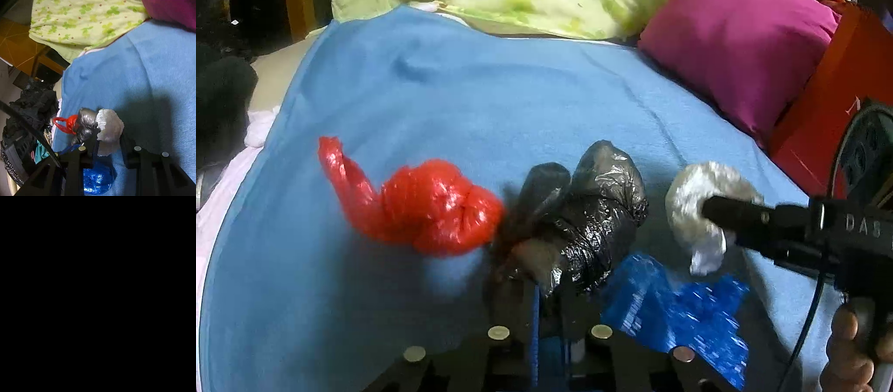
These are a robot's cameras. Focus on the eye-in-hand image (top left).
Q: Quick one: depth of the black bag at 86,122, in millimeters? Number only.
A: 170
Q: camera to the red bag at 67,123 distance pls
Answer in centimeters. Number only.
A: 26.7
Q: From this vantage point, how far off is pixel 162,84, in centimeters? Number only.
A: 12.4
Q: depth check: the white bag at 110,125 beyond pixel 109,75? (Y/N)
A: N
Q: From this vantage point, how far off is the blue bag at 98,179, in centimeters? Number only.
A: 10.0
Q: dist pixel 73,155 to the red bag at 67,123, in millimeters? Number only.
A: 215
